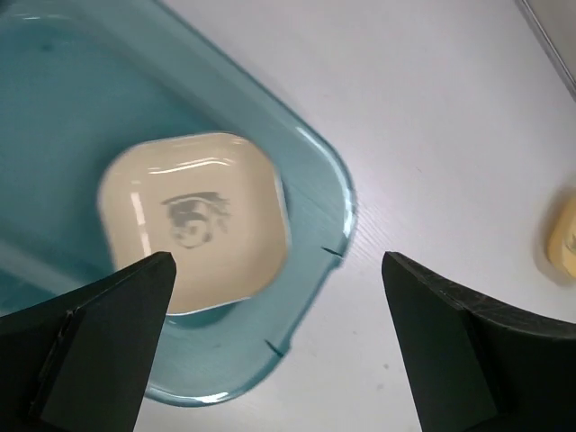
**How far is the spot at pixel [490, 126] from me, looking through this camera? Use cm. A rough figure will do. Tell me briefly.**
The z-distance from the camera to the spot at pixel [490, 126] is 46 centimetres.

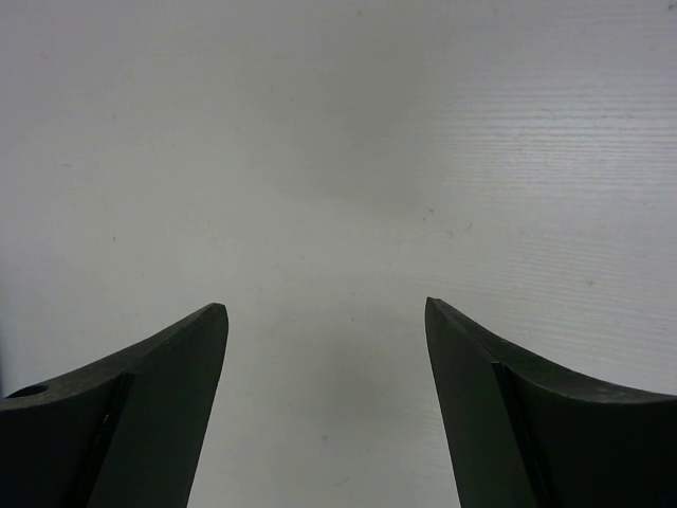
**How far is the spot at pixel [67, 412] from me, looking through this camera? Use cm. A rough figure will do. Tell me briefly.**
The z-distance from the camera to the spot at pixel [67, 412] is 6 centimetres.

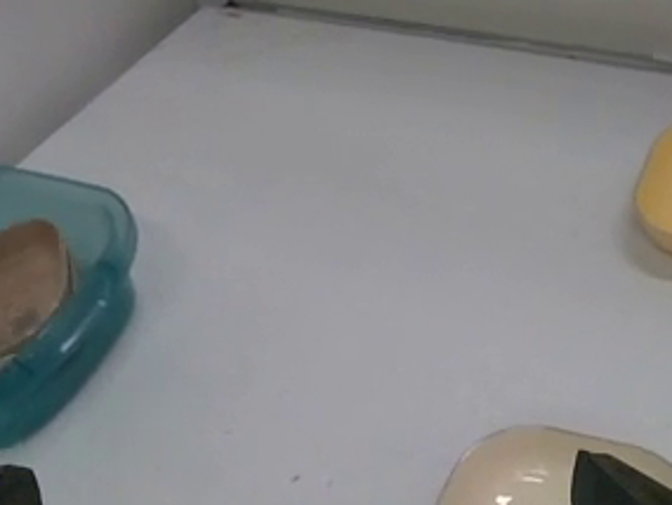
**How far is the spot at pixel [267, 329] from me, looking through this camera? Use cm. A rough figure will do. Tell me briefly.**
The z-distance from the camera to the spot at pixel [267, 329] is 72 centimetres.

